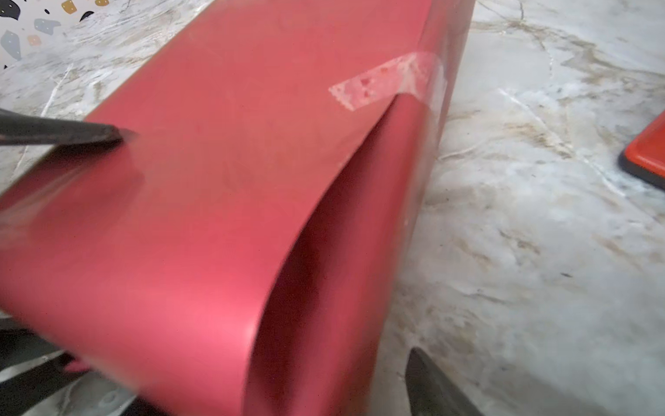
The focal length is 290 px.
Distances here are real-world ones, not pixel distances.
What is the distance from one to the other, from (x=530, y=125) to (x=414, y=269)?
0.359 feet

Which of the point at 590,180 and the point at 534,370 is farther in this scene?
the point at 590,180

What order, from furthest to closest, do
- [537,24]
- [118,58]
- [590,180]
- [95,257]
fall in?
[118,58] → [537,24] → [590,180] → [95,257]

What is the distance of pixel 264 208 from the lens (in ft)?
0.216

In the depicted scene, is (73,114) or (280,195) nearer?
(280,195)

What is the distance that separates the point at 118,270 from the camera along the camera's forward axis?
6.2cm

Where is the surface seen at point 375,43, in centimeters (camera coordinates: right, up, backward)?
(1.5, 5.5, -10.5)

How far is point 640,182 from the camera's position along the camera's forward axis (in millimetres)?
150

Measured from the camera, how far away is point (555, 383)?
0.367 feet

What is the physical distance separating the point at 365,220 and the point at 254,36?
0.332 ft

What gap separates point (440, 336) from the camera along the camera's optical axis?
12.3 centimetres

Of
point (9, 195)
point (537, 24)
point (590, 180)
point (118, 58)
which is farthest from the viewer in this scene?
point (118, 58)

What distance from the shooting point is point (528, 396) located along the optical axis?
11.1cm

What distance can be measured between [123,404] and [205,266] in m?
0.113

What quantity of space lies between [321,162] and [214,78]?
70mm

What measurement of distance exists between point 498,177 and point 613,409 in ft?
0.304

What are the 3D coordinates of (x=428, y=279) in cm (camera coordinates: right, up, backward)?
(4.1, -2.9, -13.7)

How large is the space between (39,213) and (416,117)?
11.9cm

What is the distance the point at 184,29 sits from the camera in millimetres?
147

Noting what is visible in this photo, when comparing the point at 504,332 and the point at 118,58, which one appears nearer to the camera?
the point at 504,332

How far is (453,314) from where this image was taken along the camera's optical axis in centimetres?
12.7

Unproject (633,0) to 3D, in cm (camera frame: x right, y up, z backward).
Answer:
(21.4, 14.1, -23.2)

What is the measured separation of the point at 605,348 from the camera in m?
0.116
